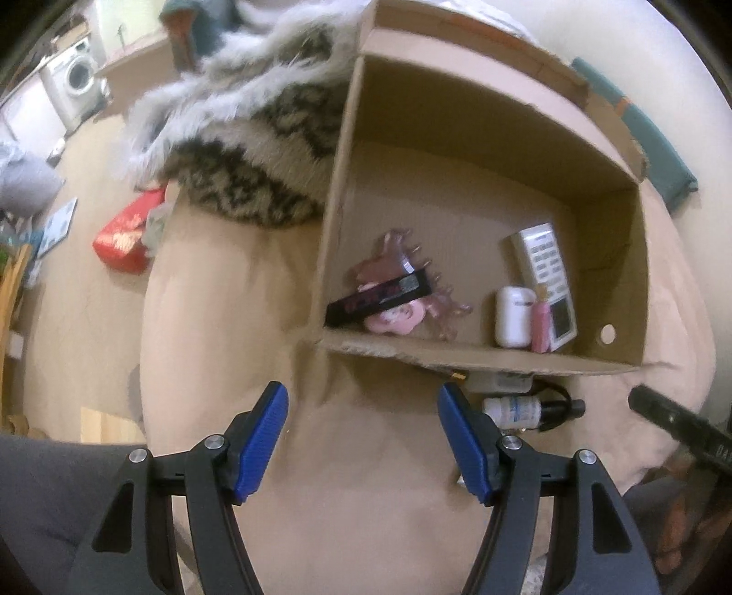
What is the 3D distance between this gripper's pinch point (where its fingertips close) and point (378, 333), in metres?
0.092

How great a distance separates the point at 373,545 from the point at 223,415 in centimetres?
15.1

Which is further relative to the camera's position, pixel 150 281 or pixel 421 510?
pixel 150 281

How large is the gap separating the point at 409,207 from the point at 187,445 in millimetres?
268

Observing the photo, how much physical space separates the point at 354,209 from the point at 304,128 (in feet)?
0.272

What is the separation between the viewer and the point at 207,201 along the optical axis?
0.733 ft

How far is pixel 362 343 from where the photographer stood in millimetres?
135

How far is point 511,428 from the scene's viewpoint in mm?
187

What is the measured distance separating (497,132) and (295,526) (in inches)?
13.51

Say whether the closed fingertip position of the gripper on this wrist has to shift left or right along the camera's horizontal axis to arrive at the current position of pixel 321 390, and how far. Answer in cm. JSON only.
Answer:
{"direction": "left", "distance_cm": 3.0}

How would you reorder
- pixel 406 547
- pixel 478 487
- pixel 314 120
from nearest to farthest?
pixel 478 487 < pixel 406 547 < pixel 314 120

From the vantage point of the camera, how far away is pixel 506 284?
0.240m

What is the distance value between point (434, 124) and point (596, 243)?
8.56 inches

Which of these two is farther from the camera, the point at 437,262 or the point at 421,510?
the point at 437,262

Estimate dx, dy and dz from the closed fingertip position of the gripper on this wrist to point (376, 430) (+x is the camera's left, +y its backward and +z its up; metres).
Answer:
(-0.010, -0.063, -0.052)

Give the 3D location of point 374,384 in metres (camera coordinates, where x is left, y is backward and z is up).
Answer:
(-0.009, -0.205, -0.055)

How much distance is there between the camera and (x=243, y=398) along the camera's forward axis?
18.7 cm

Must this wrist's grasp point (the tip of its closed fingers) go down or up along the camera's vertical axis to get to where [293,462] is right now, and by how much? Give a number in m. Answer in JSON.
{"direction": "down", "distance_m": 0.073}

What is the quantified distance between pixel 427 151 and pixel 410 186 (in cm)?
4.5

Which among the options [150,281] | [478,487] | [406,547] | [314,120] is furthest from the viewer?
[150,281]

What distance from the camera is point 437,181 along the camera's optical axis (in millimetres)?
235

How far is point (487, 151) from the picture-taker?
0.209 metres

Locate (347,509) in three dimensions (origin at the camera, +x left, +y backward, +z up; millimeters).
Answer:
(11, -168, -144)

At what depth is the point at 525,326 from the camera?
0.221 metres

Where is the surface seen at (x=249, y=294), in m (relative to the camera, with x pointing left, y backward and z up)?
(0.092, -0.215, 0.014)

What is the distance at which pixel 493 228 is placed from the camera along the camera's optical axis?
0.790 feet

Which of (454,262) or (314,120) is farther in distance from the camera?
(454,262)
